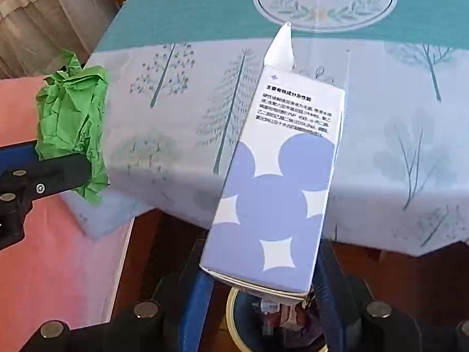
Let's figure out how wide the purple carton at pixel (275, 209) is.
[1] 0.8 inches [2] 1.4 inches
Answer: [2] 1.4 inches
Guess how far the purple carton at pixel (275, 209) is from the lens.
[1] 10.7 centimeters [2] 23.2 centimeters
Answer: [1] 10.7 centimeters
